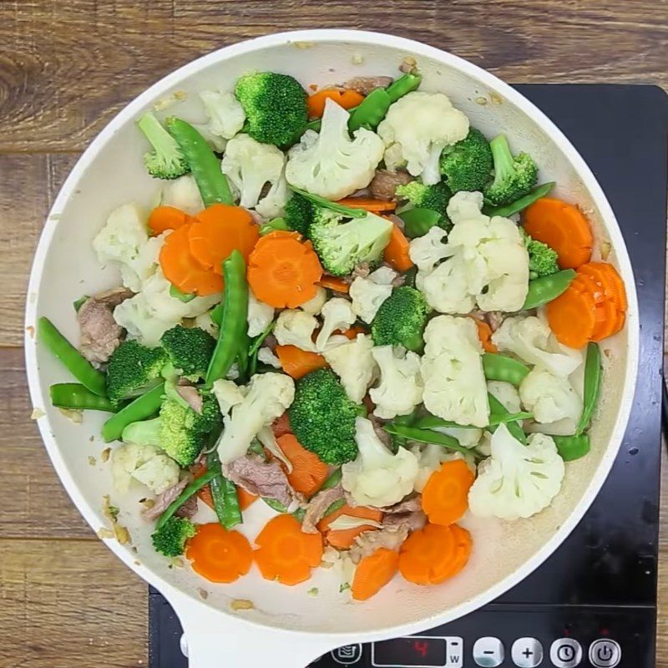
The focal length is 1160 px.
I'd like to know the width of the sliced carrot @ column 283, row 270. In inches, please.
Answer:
1.4 in
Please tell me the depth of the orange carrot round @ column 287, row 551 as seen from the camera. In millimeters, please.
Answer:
584 mm
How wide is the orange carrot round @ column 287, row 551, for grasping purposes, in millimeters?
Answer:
35 mm
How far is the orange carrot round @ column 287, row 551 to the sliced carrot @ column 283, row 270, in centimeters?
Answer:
14.4 cm
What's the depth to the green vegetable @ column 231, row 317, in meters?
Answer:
0.555 m
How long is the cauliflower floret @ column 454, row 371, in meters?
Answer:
0.051 m
